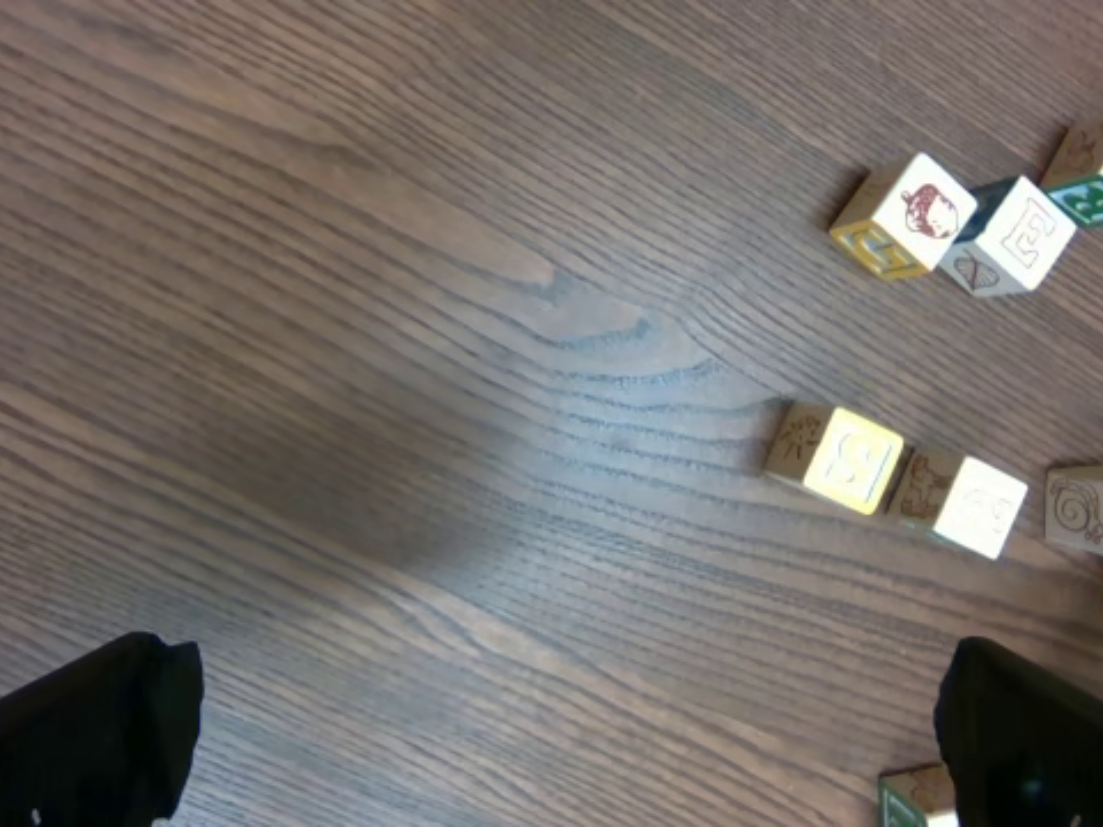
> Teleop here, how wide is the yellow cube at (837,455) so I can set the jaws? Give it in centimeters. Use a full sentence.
The yellow cube at (837,455) is roughly 4.2 cm across.
